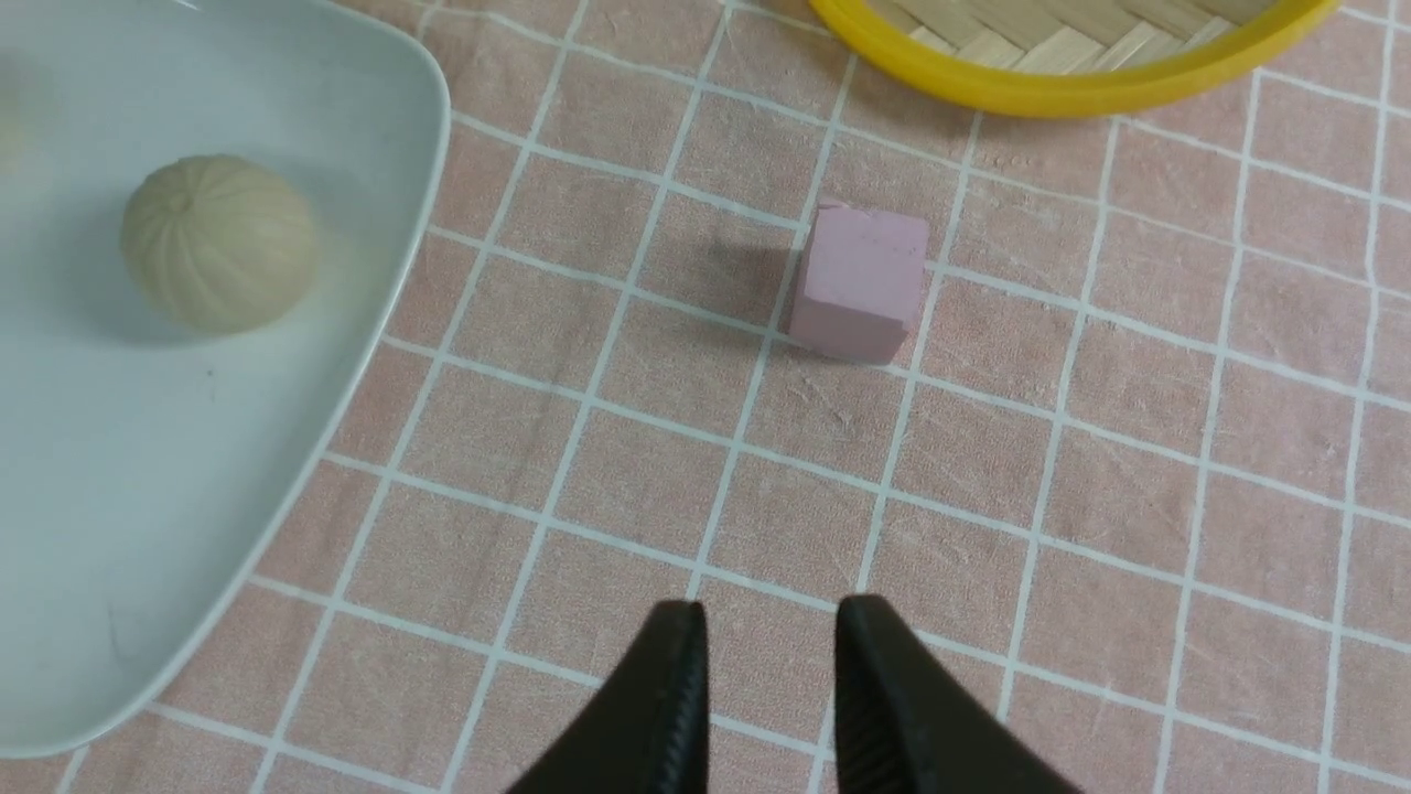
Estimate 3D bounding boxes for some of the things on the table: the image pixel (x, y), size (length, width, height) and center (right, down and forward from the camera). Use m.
1. pink block: [859, 291]; [0.037, 0.035, 0.034]; [0.046, -0.032, 0.309] m

